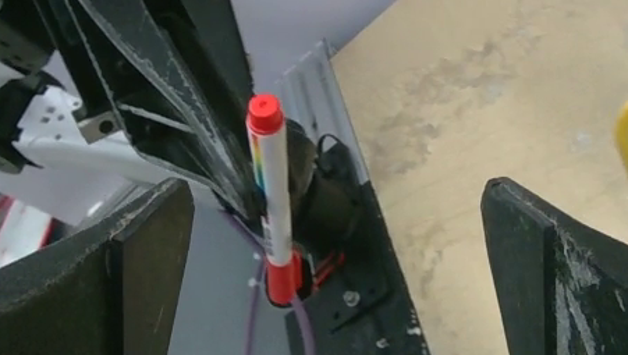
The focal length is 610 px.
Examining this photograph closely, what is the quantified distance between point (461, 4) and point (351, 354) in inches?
14.65

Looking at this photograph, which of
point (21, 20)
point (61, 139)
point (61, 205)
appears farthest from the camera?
point (61, 205)

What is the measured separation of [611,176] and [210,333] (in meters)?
0.429

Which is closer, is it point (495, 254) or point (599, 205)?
point (495, 254)

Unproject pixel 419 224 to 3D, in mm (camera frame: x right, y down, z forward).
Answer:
(92, 40, 526)

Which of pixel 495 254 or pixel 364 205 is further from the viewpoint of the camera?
pixel 364 205

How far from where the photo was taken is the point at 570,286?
0.309ft

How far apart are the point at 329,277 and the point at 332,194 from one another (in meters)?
0.078

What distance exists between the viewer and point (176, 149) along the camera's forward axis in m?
0.239

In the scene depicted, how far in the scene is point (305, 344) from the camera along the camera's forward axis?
54.0 cm

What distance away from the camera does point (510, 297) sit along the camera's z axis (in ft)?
0.420

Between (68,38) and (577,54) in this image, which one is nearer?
(68,38)

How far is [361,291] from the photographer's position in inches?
20.77

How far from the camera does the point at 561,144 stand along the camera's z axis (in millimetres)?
459

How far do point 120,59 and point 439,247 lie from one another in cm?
33.8

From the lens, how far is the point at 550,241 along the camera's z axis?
107 mm

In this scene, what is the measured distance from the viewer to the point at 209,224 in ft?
2.526

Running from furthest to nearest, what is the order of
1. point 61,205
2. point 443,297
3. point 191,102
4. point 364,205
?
point 61,205, point 364,205, point 443,297, point 191,102

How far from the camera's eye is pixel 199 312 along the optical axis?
0.689 m

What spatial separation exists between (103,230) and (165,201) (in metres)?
0.022

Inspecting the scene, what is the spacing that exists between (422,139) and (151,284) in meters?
0.477

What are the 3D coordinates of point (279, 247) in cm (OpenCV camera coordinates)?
(-1.2, 2.5, 22.5)

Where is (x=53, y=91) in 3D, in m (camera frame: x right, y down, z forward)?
(-0.229, -0.076, 0.538)
